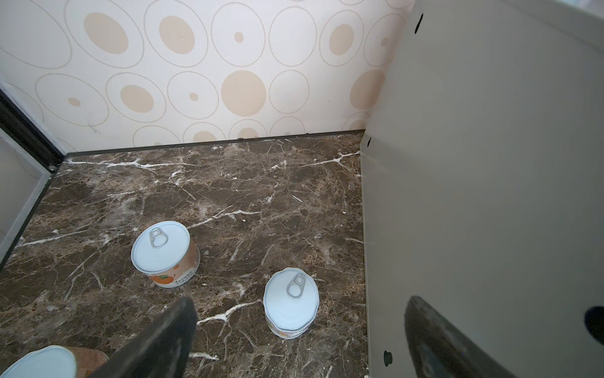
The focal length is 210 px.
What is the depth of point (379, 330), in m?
0.284
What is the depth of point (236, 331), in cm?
30.4
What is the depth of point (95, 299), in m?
0.310
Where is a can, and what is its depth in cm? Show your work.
Pixel: (164, 255)
Opposite edges: (142, 232), (193, 274)
Size in the image = √((193 - 142)² + (274 - 232)²) = 66 px
Physical size ≈ 9.4 cm
Distance from the camera = focal length · physical size / size in the image = 210 · 9.4 / 66 = 29.9 cm
